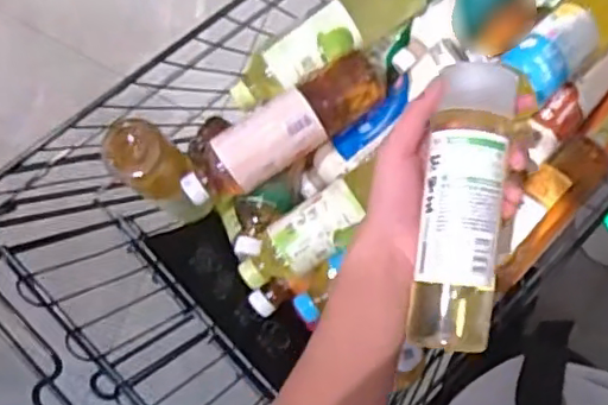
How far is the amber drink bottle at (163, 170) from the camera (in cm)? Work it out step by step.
Edges: (112, 124), (201, 218)
Physical size: about 13.7 cm
Size in pixels = sqrt((201 - 112)^2 + (218 - 124)^2) = 129 px
Focal length: about 690 px
Distance from the camera = focal length * physical size / size in pixels = 690 * 13.7 / 129 = 73.3 cm
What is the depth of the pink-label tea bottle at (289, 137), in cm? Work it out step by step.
Edges: (194, 199), (388, 73)
Physical size: about 23.5 cm
Size in pixels = sqrt((388 - 194)^2 + (199 - 73)^2) = 231 px
Distance from the camera = focal length * physical size / size in pixels = 690 * 23.5 / 231 = 70.2 cm
